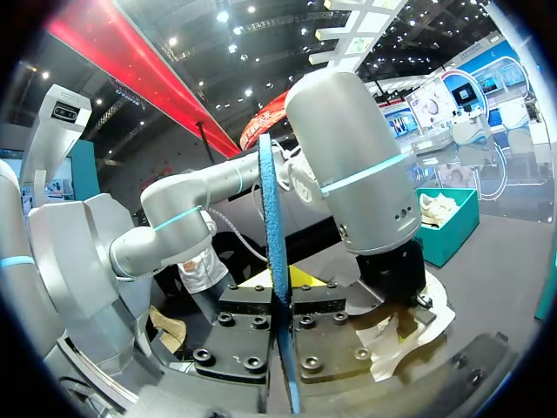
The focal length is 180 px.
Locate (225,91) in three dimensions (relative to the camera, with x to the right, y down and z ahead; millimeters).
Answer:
(-1967, -3790, 5425)

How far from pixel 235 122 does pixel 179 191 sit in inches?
298.23

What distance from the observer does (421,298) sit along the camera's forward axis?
146 mm

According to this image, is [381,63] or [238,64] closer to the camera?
[238,64]

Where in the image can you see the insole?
[271, 210]

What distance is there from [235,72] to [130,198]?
574.5 centimetres

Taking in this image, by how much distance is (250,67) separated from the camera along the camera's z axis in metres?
4.83

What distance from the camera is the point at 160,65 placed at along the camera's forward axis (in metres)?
3.27

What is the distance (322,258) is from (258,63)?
6.21 m

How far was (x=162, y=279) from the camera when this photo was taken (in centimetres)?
277.3

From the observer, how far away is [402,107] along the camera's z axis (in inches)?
226.76

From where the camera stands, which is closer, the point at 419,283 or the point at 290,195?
the point at 419,283

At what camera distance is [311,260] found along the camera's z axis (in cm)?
96.3

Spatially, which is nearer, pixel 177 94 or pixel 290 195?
pixel 290 195

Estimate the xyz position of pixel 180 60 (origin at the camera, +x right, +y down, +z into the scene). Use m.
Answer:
(-2.960, -4.078, 3.587)

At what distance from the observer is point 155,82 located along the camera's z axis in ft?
11.35

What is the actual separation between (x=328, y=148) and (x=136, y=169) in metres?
7.61

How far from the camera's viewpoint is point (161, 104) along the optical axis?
4.31 metres
